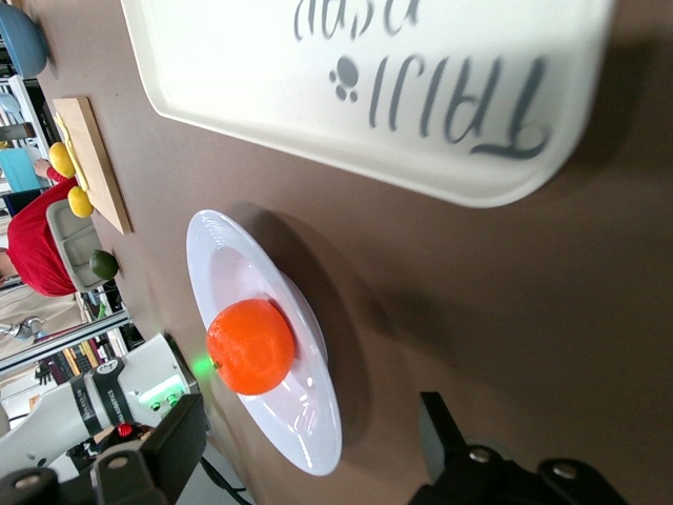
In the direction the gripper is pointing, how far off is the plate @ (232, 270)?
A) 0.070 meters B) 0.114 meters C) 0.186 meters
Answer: C)
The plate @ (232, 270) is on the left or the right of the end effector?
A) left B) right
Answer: A)
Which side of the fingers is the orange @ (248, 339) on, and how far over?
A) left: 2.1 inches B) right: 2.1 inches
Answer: A)
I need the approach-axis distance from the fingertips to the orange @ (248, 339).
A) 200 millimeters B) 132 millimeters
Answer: B)
